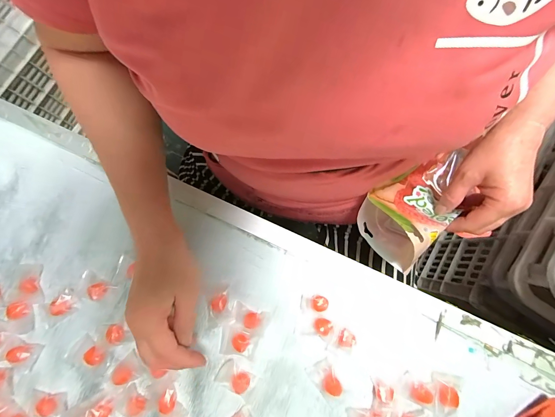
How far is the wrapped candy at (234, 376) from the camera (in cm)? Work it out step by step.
Endpoints: (220, 366), (251, 386)
Real span ~ 4.5 cm
Span in pixels = sqrt((251 - 220)**2 + (386 - 366)**2) = 37 px
Focal length ~ 290 px
Depth = focal length * real span / span in pixels = 290 * 4.5 / 37 = 35.3 cm
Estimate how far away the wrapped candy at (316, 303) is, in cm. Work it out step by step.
Endpoints: (301, 299), (328, 305)
Real span ~ 3.5 cm
Span in pixels = sqrt((328 - 301)**2 + (305 - 299)**2) = 28 px
Depth = focal length * real span / span in pixels = 290 * 3.5 / 28 = 36.2 cm
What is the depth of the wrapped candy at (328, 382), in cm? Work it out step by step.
Endpoints: (315, 362), (340, 401)
Real span ~ 5.4 cm
Span in pixels = sqrt((340 - 315)**2 + (401 - 362)**2) = 46 px
Depth = focal length * real span / span in pixels = 290 * 5.4 / 46 = 34.0 cm
